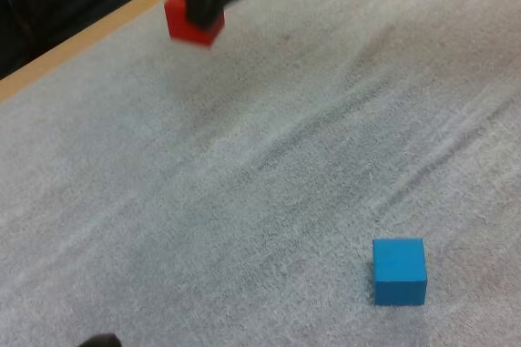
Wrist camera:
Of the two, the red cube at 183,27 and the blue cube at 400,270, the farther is the red cube.
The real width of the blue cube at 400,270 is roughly 4 cm.
